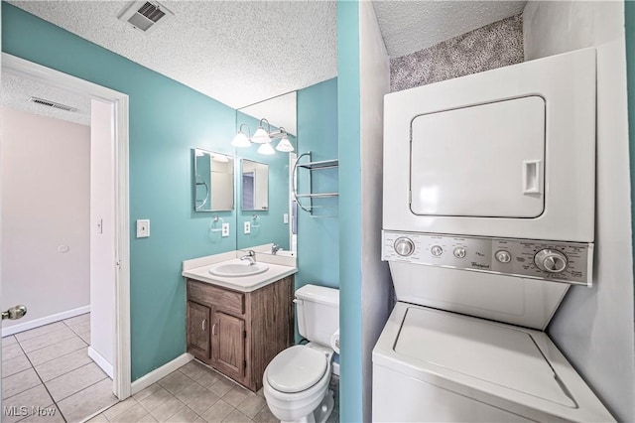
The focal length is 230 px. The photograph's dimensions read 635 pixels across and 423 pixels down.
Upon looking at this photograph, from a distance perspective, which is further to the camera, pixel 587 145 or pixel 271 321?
pixel 271 321

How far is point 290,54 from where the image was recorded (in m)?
1.61

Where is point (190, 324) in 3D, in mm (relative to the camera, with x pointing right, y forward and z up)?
(-1146, 2045, -1012)

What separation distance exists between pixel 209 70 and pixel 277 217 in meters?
1.36

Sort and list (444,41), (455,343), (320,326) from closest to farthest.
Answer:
1. (455,343)
2. (444,41)
3. (320,326)

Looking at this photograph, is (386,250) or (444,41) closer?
(386,250)

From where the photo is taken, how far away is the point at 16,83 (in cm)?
188

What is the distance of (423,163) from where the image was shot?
847mm

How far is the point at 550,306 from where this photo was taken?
0.82 m

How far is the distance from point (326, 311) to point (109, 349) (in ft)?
6.08

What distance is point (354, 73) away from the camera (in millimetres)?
907

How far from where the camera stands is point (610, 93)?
59 centimetres

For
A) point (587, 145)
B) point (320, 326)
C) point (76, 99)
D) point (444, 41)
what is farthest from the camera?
point (76, 99)

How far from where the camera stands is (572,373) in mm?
666

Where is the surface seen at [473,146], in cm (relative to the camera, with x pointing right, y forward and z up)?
(53, 78, 22)

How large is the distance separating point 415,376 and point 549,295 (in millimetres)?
563

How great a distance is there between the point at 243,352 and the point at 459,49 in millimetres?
2471

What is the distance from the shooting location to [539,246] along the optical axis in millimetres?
694

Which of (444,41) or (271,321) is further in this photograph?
(271,321)

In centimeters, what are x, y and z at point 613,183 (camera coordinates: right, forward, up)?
(76, 58, 7)

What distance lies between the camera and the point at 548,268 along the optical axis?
0.68 m

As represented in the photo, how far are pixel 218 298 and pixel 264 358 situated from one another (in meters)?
0.59

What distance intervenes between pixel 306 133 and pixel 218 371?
216cm
